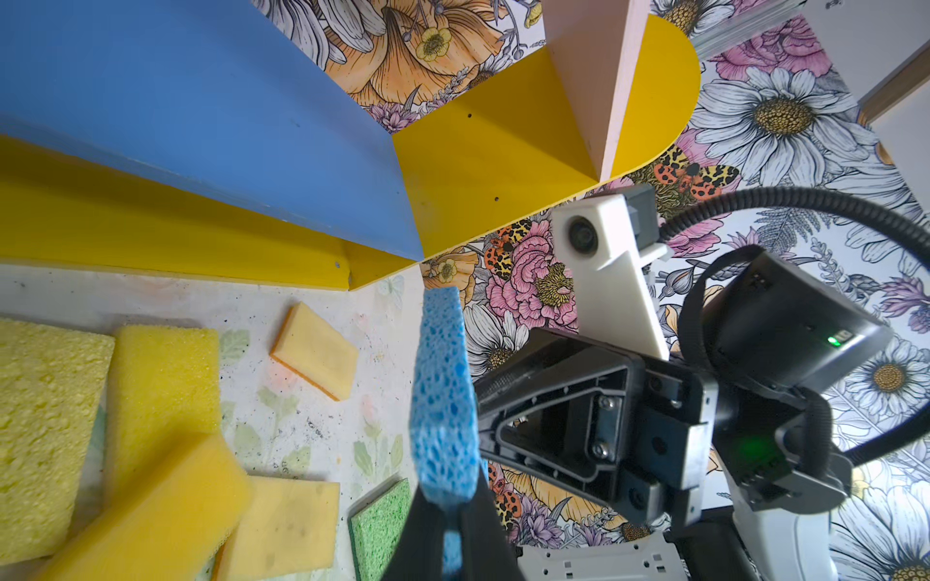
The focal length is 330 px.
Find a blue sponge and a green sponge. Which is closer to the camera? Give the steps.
Blue sponge: at (443, 410), depth ≈ 6.9 cm
Green sponge: at (376, 527), depth ≈ 40.4 cm
Depths: 6.9 < 40.4
Answer: blue sponge
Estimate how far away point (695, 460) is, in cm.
14.1
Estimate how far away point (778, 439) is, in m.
0.196
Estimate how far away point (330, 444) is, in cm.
40.3
